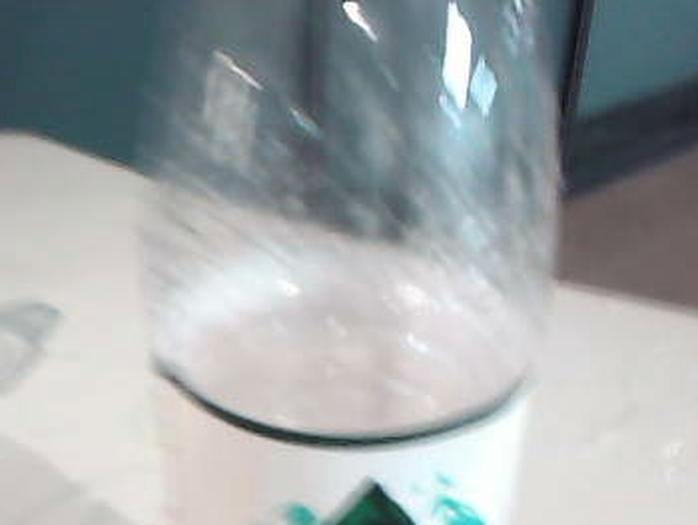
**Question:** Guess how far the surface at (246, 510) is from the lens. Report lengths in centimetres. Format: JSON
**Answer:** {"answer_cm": 13.6}

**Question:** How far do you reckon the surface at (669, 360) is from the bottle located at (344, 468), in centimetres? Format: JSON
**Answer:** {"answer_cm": 32.1}

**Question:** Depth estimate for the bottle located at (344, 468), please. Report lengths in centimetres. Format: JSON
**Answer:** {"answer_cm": 12.9}

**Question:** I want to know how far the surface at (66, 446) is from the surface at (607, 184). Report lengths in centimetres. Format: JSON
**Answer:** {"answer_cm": 298.3}

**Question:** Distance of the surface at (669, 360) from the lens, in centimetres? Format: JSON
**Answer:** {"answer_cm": 41.7}

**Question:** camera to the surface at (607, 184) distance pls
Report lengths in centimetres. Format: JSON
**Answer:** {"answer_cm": 314.8}

